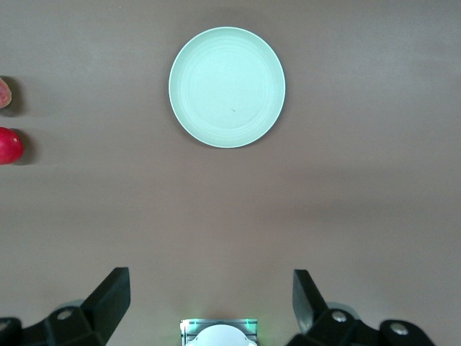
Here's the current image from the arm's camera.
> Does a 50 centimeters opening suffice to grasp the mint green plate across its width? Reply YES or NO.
YES.
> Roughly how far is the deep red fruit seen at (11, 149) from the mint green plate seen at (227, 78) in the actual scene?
44.6 centimeters.
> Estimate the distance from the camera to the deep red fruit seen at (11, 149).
54.0 centimeters.
